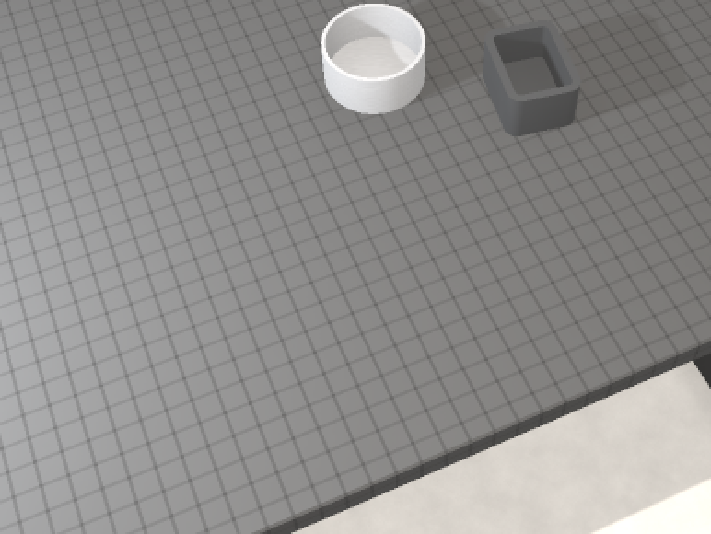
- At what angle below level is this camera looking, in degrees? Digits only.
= 59
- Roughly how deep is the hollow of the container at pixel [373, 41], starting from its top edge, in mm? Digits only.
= 41
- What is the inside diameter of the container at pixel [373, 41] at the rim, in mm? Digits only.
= 87
